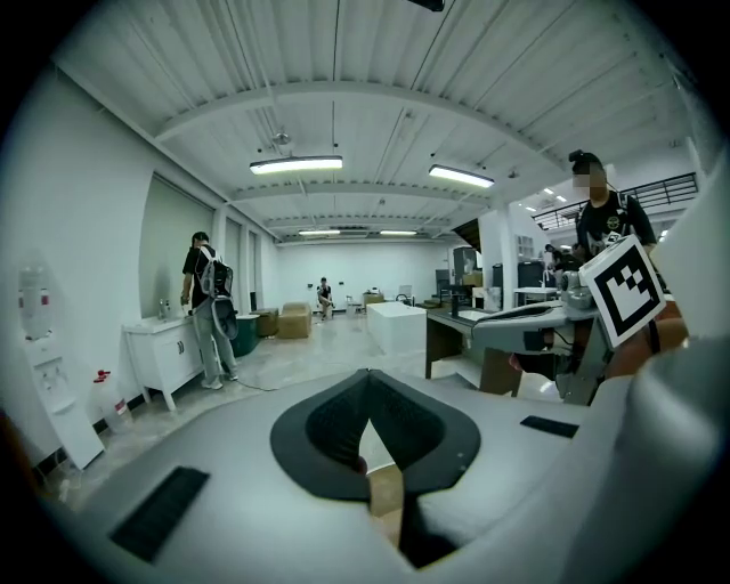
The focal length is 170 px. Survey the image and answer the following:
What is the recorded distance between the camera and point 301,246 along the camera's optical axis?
16.111 ft

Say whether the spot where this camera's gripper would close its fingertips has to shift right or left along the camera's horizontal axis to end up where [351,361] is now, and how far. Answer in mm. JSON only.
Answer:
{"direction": "left", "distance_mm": 231}

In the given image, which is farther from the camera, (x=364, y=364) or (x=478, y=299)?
(x=478, y=299)

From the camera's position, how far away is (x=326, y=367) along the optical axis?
2.12 metres

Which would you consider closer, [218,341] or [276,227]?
[218,341]

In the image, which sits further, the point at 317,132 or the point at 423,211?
the point at 423,211

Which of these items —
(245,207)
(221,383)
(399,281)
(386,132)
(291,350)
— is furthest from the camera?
(399,281)

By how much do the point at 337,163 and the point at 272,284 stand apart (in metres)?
4.19

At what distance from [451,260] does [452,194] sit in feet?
7.48

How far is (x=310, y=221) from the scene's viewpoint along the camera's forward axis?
175.71 inches

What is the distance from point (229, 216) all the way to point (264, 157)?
172.2 cm

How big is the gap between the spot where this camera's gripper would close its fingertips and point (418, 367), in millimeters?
2225

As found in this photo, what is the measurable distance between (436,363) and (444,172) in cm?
254.1

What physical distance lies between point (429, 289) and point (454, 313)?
4.23m

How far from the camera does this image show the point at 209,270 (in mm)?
1420

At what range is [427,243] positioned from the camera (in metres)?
5.21

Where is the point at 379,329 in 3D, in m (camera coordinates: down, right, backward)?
(0.697, 0.198, -2.862)

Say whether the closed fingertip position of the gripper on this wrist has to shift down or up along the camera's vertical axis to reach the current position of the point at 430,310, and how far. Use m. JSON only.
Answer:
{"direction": "down", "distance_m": 0.180}

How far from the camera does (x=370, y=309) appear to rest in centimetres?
349.0

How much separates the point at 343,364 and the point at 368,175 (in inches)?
122.79

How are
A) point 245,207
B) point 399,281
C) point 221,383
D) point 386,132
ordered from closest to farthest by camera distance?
point 221,383 < point 386,132 < point 245,207 < point 399,281

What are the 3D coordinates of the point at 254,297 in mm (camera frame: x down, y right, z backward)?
(252, -3116, -4269)

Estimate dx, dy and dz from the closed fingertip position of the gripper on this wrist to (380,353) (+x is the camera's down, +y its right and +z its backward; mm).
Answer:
(953, 190, -2448)

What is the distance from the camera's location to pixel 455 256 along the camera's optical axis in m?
4.65

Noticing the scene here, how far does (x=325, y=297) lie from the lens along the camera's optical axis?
493.5 centimetres

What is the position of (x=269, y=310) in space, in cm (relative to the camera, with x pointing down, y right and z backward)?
(52.1, -223.2, -360.5)

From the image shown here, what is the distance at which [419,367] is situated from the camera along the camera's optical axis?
6.563ft
